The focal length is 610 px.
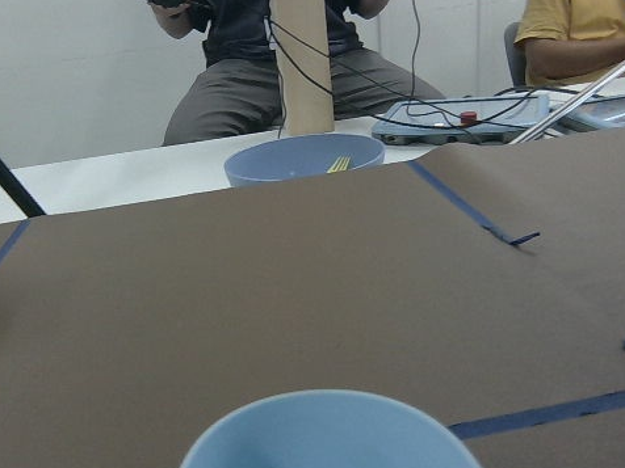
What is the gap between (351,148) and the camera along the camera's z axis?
2.619 ft

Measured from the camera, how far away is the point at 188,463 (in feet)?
0.587

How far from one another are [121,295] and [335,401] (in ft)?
0.902

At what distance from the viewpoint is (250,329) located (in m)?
0.374

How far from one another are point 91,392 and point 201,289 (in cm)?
11.9

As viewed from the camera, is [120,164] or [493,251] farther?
[120,164]

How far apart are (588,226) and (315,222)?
21.0cm

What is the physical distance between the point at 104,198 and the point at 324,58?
0.504 meters

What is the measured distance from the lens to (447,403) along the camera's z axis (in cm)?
29.5

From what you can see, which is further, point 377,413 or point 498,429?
point 498,429

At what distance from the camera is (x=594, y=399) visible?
28.8 cm

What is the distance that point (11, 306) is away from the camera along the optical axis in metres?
0.435

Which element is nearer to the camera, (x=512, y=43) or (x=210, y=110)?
(x=210, y=110)

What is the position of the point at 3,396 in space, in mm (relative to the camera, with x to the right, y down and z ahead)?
(-172, 91, 334)

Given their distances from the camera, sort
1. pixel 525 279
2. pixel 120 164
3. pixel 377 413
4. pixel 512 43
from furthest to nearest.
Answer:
pixel 512 43, pixel 120 164, pixel 525 279, pixel 377 413

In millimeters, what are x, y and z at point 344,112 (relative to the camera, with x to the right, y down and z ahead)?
(78, -299, 1493)

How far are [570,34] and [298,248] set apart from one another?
156.8 centimetres

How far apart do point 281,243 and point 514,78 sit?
5.362 ft

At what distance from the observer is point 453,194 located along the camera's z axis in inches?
21.51

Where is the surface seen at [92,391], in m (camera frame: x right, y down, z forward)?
(-0.120, 0.086, 0.331)

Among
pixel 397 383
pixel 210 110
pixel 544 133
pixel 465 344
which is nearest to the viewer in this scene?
pixel 397 383

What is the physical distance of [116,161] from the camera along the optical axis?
119.4 cm

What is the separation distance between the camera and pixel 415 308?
0.377 metres
